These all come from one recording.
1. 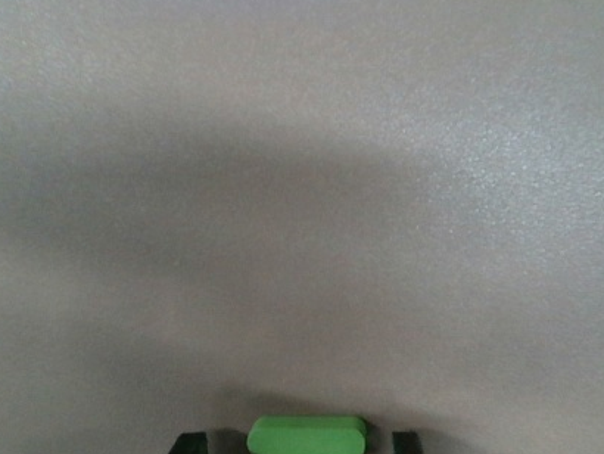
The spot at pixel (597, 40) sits 0.142 m from the camera.
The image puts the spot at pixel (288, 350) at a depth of 0.155 m.
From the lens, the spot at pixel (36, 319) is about 0.160 m away.
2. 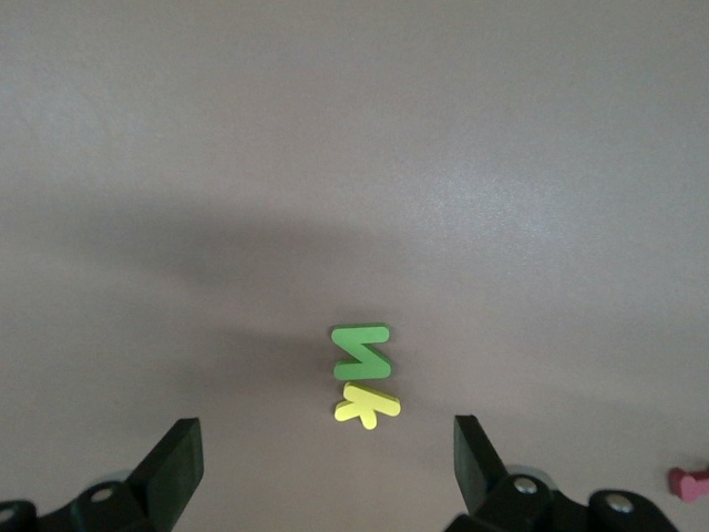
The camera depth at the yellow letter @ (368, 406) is 0.243 m.
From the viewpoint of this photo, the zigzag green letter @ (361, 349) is 0.239 m away.
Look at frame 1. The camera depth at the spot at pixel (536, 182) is 0.146 m.
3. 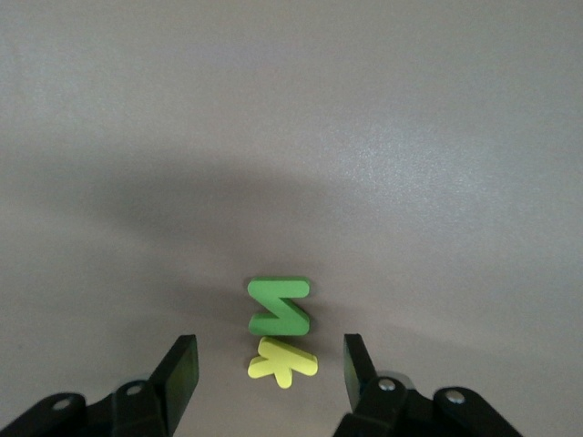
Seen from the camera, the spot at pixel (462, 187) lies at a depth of 0.182 m.
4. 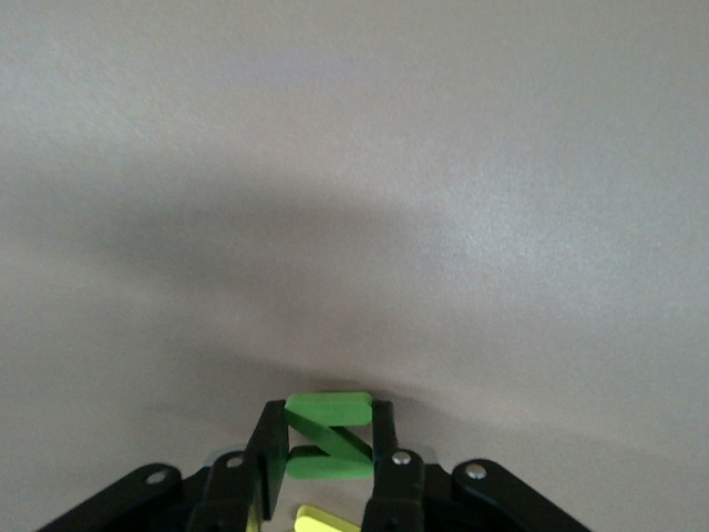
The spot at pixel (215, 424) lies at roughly 0.168 m from the camera.
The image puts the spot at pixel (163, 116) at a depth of 0.156 m.
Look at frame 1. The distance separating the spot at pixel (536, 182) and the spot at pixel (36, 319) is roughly 0.140 m.
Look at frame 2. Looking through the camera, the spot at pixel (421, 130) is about 0.232 m away.
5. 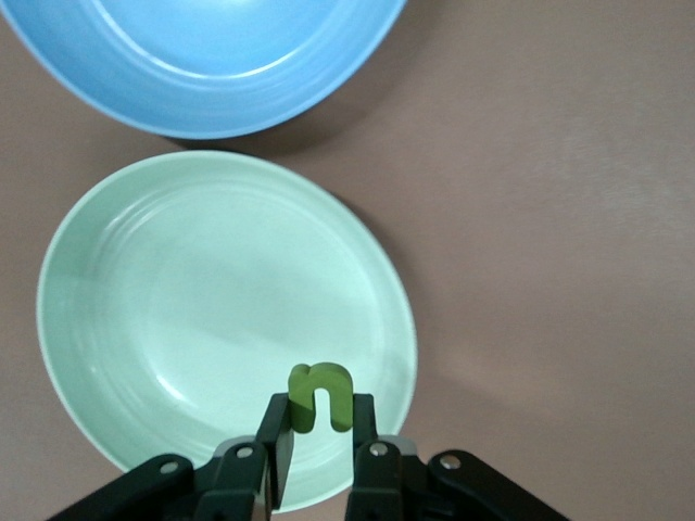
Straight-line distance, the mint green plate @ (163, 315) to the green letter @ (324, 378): 0.131 m.
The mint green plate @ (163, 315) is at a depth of 0.237 m.
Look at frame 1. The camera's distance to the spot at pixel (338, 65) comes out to 0.148 m.
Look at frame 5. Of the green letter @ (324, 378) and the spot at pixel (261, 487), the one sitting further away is the green letter @ (324, 378).
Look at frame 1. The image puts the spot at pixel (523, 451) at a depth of 0.152 m.
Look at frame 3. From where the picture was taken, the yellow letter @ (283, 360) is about 0.186 m away.
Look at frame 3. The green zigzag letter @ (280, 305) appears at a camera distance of 0.183 m.
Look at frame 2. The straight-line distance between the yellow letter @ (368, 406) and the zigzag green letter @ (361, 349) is 0.033 m.
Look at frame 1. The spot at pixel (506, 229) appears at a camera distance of 0.147 m.
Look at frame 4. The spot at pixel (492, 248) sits 0.161 m from the camera.
